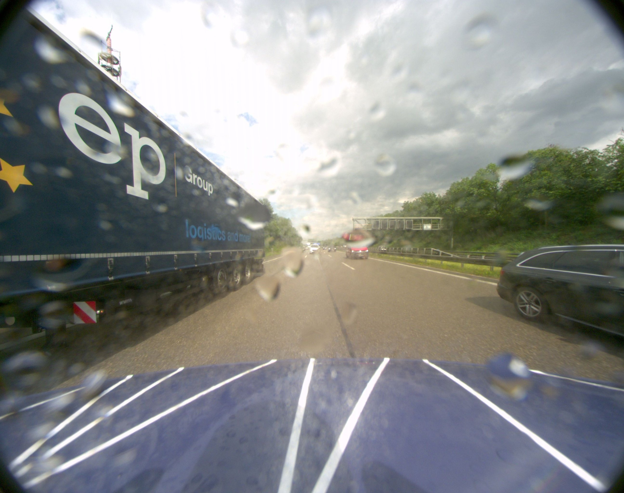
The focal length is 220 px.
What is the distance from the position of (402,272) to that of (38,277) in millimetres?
13075

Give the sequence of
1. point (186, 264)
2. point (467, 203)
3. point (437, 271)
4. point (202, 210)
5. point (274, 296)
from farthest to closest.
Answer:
point (467, 203) → point (437, 271) → point (274, 296) → point (202, 210) → point (186, 264)

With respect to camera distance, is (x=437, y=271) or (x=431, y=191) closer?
(x=437, y=271)

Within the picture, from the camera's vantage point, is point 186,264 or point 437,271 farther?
point 437,271

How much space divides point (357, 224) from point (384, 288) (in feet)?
141

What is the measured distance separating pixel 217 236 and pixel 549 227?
50215mm

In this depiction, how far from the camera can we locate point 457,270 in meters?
11.5

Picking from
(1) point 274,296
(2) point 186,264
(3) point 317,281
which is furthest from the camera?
(3) point 317,281

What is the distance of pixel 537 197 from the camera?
33861 millimetres

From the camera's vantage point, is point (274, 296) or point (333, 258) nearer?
point (274, 296)

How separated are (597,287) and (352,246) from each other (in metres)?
23.7

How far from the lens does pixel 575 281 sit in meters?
4.10

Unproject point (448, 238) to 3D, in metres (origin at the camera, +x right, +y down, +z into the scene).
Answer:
(35.64, -2.80, 57.65)

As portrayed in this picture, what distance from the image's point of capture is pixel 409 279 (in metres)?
10.0

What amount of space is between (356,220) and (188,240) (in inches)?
1903

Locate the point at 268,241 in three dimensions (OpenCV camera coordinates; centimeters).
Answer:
(-1230, -203, 6026)

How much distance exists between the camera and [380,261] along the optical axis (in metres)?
20.9

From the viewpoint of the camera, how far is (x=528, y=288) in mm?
4161

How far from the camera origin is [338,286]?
8.85 meters

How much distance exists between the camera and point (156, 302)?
3.73 metres

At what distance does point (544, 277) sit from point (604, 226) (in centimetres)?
4160

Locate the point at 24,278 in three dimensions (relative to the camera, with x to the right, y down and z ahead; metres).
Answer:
(-2.77, 0.29, 2.10)

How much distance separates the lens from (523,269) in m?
4.34
